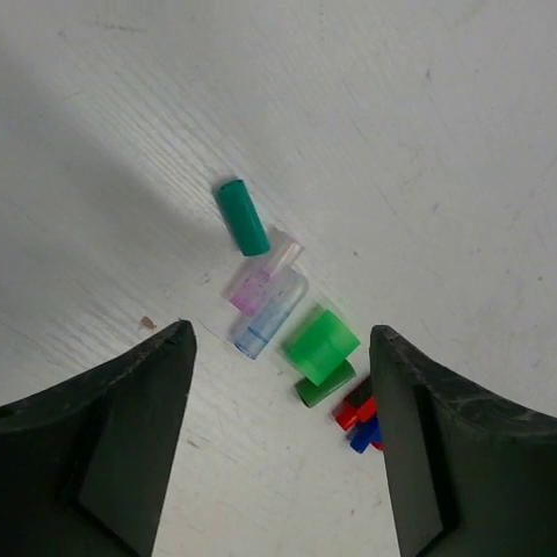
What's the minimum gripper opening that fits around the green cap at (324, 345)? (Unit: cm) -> ~3.1 cm.
